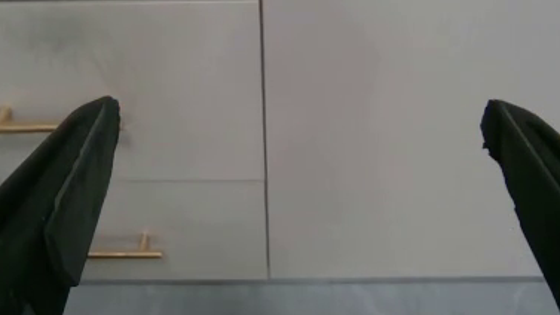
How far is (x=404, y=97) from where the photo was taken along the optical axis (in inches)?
18.80

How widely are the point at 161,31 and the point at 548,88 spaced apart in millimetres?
373

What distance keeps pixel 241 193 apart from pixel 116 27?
260 millimetres

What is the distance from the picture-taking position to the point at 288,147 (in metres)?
0.526

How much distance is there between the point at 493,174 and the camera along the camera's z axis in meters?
0.587

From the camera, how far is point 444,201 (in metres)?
0.629

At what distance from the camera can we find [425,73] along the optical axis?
1.489ft

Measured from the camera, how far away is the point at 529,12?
15.82 inches

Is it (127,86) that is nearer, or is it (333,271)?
(127,86)

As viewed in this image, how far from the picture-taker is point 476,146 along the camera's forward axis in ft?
1.784

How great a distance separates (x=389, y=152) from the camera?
0.543m

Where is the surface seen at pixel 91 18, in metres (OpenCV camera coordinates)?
(-0.156, -0.115, 0.387)

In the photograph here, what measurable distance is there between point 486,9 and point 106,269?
620mm

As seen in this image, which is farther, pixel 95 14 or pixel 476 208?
pixel 476 208

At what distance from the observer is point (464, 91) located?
474 millimetres

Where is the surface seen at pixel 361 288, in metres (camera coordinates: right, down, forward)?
(0.126, 0.203, 0.770)

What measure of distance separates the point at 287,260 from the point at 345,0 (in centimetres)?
44.8

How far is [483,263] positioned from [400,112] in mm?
396

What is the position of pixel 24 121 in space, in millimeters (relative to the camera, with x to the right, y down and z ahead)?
(-257, -37, 475)

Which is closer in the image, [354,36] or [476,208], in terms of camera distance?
[354,36]

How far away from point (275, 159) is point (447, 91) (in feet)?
0.637
